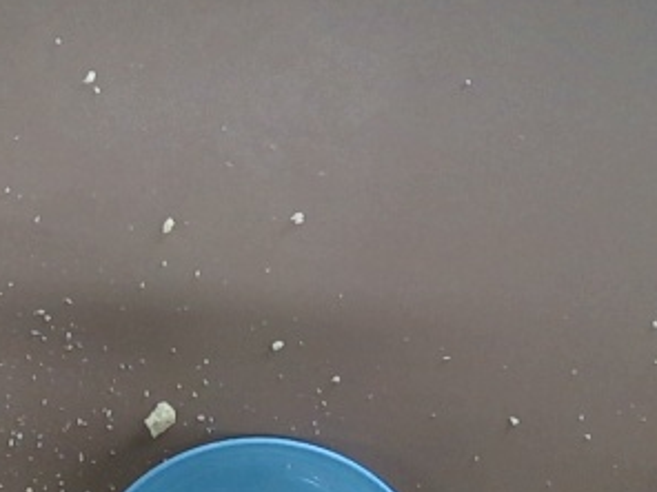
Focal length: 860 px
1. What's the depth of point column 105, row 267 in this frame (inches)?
18 in
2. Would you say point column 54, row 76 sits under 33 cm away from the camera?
No
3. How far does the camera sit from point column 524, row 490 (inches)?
19 in
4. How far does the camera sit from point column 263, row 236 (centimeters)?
46 cm
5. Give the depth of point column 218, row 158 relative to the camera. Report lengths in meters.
0.45 m
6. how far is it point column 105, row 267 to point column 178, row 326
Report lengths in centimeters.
5 cm
